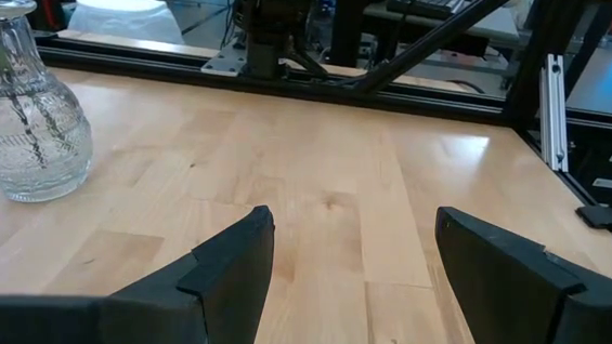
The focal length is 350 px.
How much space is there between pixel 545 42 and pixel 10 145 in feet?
1.831

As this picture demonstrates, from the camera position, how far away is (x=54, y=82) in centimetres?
25.9

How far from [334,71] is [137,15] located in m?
1.763

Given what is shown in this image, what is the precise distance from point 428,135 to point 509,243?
0.384 m

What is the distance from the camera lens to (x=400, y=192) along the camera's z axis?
1.077ft

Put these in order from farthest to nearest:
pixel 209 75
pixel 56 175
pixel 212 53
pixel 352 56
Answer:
1. pixel 352 56
2. pixel 212 53
3. pixel 209 75
4. pixel 56 175

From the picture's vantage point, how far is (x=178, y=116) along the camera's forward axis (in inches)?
16.39

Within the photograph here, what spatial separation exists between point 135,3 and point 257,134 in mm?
2105

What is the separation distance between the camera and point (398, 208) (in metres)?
0.307

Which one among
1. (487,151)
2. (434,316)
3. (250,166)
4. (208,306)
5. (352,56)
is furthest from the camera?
(352,56)

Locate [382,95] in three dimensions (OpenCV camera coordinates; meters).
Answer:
(0.109, -0.107, 0.487)

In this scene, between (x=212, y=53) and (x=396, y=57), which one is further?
(x=212, y=53)

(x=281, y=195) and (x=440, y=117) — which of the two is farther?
(x=440, y=117)

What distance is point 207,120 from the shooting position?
41.3 cm

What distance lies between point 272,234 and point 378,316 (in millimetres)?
142

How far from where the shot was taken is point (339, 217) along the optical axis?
288 mm

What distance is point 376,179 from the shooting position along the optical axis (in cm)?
34.3

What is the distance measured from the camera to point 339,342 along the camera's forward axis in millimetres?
197

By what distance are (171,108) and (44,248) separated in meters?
0.233

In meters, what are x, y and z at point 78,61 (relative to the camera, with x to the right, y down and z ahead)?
(-0.318, -0.156, 0.501)

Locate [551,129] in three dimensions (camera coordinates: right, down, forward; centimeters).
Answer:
(30.3, -5.3, 41.3)

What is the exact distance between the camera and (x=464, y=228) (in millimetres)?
87
